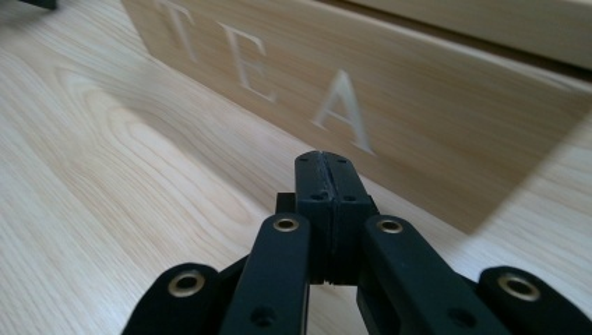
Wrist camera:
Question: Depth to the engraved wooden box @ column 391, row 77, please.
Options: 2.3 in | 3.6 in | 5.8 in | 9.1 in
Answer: 3.6 in

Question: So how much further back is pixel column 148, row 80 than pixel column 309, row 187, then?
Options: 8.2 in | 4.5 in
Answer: 4.5 in

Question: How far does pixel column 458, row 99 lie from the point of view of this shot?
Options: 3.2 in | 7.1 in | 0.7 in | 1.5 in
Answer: 3.2 in

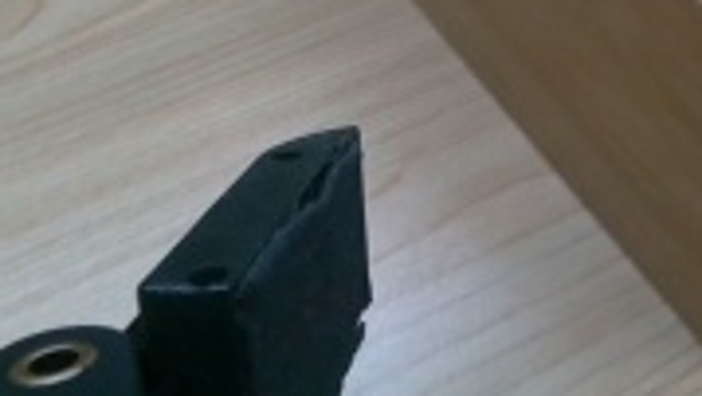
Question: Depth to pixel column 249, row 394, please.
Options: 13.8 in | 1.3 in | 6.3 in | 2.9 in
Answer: 2.9 in

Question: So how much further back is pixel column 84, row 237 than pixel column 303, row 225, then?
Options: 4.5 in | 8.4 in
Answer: 4.5 in

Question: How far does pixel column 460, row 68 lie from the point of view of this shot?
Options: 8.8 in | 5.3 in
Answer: 8.8 in

